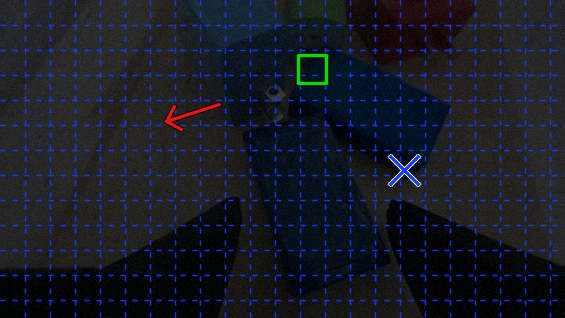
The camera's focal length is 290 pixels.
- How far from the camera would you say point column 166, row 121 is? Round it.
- Point column 166, row 121 sits 0.12 m from the camera.
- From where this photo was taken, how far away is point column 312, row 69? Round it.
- Point column 312, row 69 sits 0.12 m from the camera.
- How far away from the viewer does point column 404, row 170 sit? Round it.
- The distance between the lens and point column 404, row 170 is 0.12 m.
